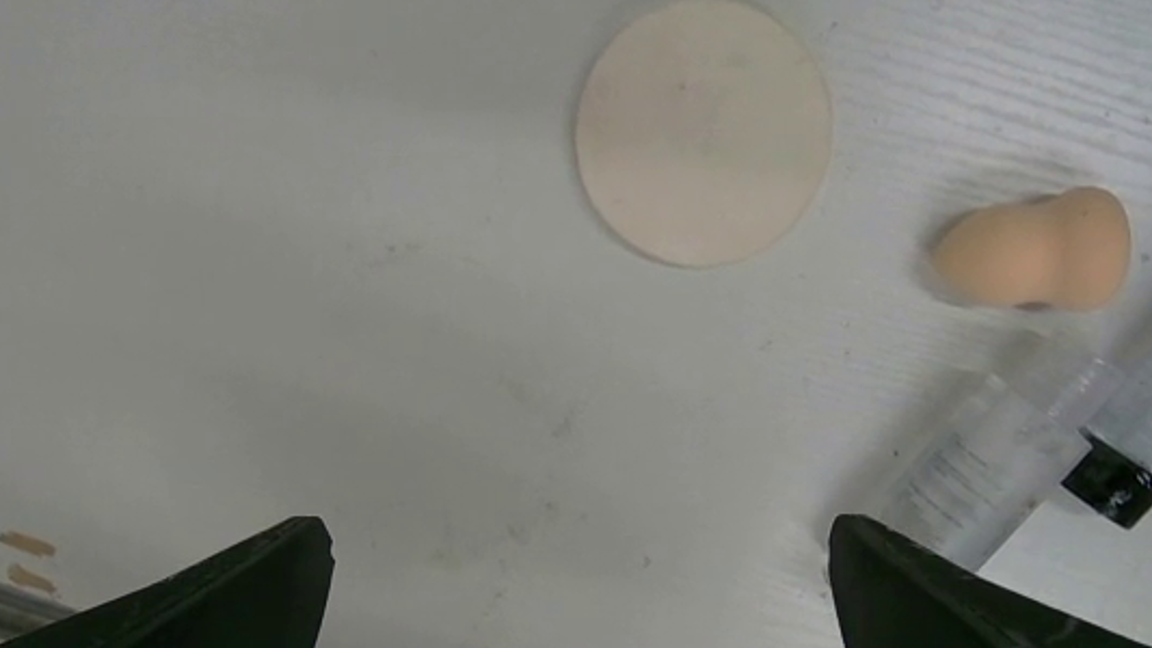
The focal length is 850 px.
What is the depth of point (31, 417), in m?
0.381
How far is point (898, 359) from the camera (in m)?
0.305
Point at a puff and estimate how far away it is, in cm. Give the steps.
Position in the image: (705, 126)
Edge pixels: (607, 227), (795, 39)
Size in pixels = sqrt((795 - 607)**2 + (227 - 39)**2) = 266 px
Real size ~ 8.7 cm
Depth = focal length * real size / size in pixels = 850 * 8.7 / 266 = 27.8 cm
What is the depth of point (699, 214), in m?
0.297
